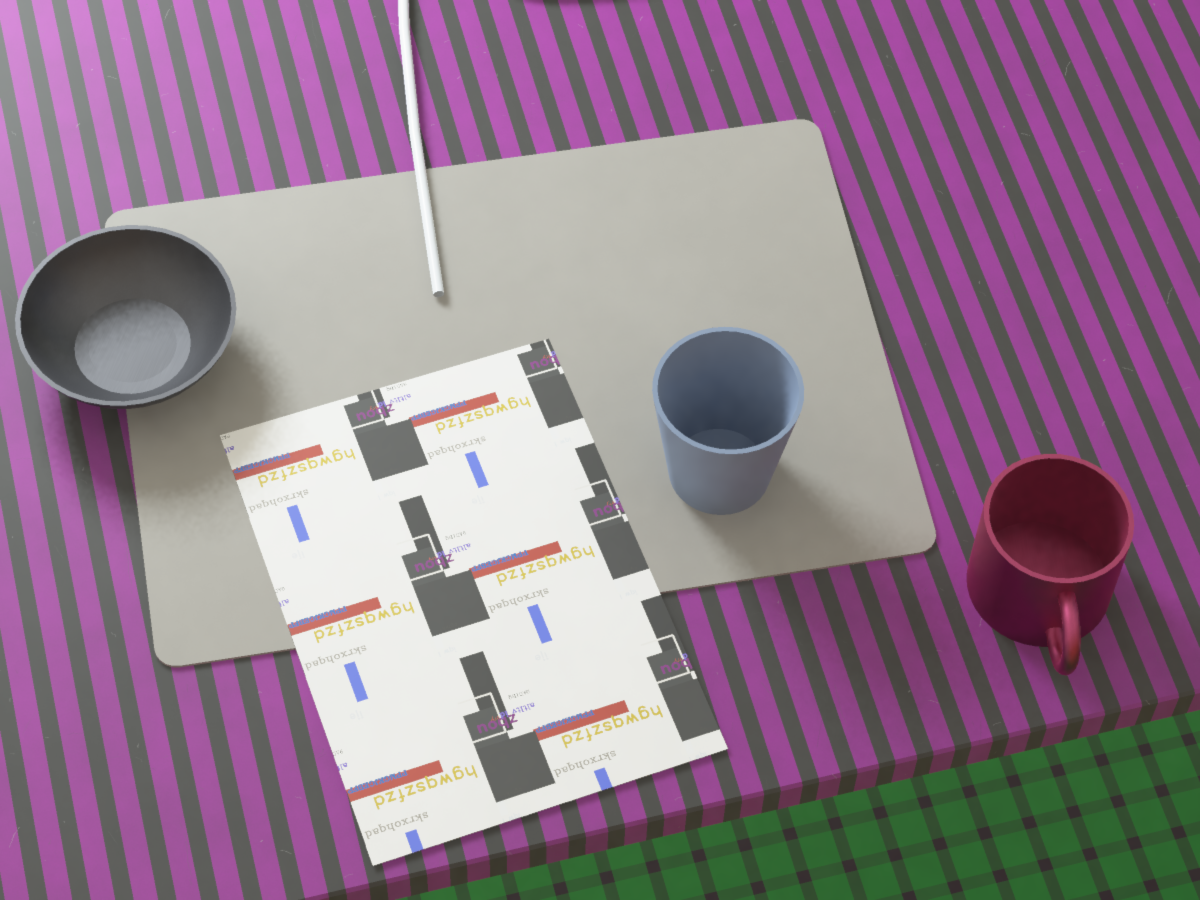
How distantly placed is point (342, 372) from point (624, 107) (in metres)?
0.273

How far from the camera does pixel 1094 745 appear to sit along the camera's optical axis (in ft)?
8.573

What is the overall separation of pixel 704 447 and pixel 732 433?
10.9 cm

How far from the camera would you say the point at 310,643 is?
5.386 feet

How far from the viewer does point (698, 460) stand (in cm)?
162.9

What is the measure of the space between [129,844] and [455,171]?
49.7 centimetres

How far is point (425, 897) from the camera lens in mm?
2520

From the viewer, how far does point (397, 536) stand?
66.16 inches

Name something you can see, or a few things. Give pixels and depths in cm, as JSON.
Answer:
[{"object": "bowl", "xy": [126, 316], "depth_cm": 175.5}]

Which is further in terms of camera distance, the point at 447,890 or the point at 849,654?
the point at 447,890

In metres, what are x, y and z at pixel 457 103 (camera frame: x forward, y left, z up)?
(1.857, 0.093, 0.225)

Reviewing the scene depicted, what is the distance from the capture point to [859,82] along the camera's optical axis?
1874 mm

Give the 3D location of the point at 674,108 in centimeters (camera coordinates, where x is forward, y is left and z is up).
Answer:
(185.9, -4.8, 22.2)

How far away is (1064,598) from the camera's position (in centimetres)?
159.5

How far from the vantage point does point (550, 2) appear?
190.4 centimetres

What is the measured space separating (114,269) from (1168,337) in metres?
0.653

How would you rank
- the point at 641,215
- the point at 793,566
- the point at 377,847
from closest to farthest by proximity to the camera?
1. the point at 377,847
2. the point at 793,566
3. the point at 641,215
